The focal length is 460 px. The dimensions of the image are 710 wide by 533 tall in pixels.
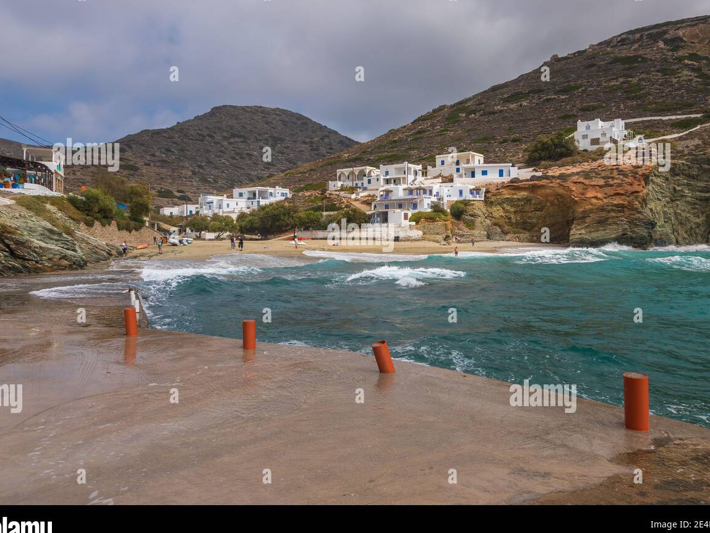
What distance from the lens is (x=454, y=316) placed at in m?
16.4

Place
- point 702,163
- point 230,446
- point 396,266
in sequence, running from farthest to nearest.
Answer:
point 702,163
point 396,266
point 230,446

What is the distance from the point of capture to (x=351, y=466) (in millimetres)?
4619

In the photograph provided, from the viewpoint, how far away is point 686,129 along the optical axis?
7220 centimetres

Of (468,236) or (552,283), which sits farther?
(468,236)

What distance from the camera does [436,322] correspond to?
1553cm

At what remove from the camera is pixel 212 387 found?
24.3 feet

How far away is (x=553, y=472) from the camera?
178 inches

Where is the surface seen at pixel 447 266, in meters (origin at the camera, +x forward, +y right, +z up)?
(34.36, 6.94, 0.00)

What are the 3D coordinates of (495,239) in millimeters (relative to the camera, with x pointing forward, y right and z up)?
(58922, 18135, 3500)

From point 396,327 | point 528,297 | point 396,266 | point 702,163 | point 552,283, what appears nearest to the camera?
point 396,327

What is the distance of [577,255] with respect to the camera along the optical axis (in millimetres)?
42774

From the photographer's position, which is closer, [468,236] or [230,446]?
[230,446]

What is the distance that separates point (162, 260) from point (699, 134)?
71640mm

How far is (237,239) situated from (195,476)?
6310 cm

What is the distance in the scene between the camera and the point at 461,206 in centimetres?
6108

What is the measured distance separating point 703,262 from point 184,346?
1571 inches

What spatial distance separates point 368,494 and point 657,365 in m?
9.70

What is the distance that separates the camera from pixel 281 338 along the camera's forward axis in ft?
43.5

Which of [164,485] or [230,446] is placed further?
[230,446]

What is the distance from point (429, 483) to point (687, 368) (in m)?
9.40

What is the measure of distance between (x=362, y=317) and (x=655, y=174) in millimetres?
49389

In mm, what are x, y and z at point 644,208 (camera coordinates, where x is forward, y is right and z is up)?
(49495, 31429, 6313)
